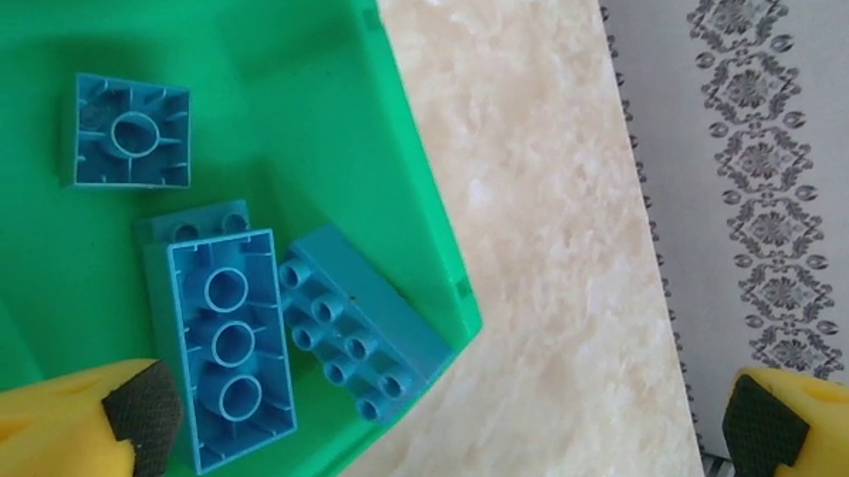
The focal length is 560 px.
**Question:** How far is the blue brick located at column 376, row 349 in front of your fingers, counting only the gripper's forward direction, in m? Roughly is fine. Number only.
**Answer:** 0.07

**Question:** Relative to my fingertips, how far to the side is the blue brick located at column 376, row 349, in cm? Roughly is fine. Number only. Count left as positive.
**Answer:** 2

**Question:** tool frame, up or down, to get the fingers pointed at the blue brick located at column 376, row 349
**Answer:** down

